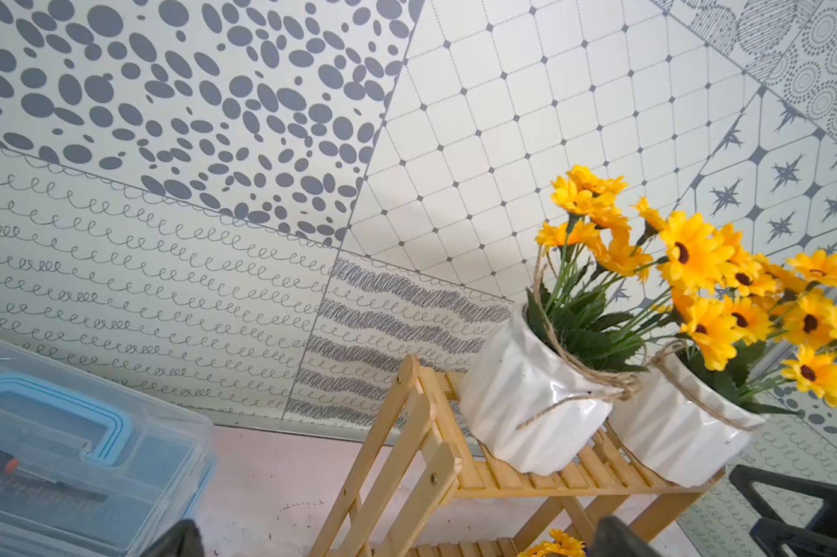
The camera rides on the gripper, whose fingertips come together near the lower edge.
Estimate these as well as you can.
Operator: Would you need to slide right to line up with the pale blue toolbox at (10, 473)?
Robot: no
Operator: Quick one: depth of the pale blue toolbox? Round it.
Robot: roughly 0.32 m
